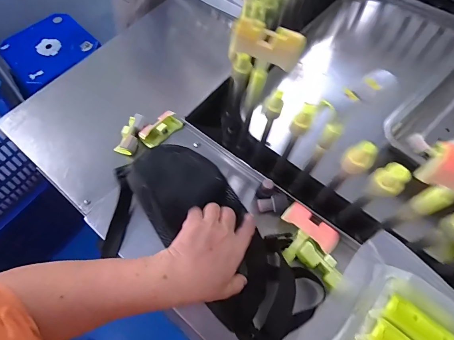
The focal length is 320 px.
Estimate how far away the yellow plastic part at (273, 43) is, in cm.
35.1
